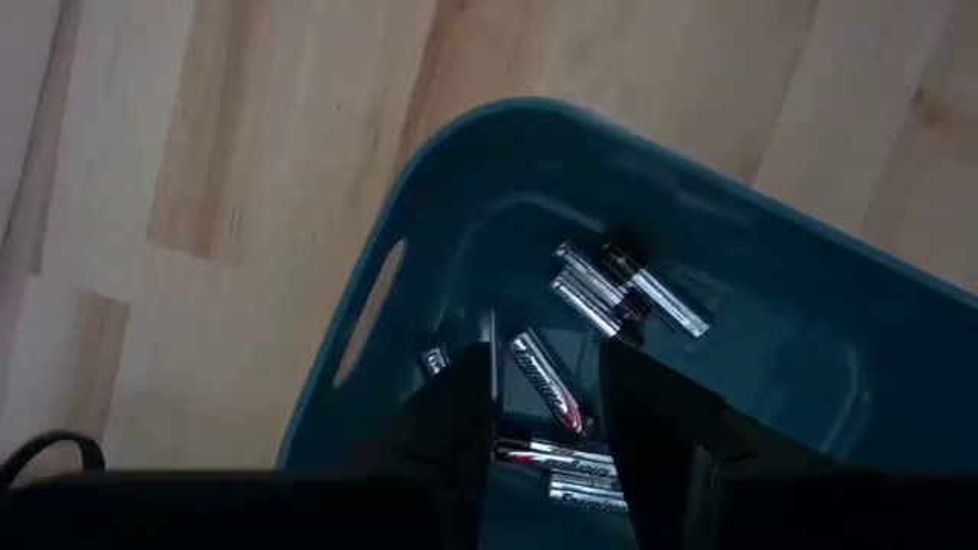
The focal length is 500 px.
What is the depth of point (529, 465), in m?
0.199
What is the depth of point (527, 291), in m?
0.199
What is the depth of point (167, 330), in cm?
21.0
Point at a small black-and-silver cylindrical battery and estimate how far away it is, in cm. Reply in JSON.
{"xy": [616, 295], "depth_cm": 19.1}
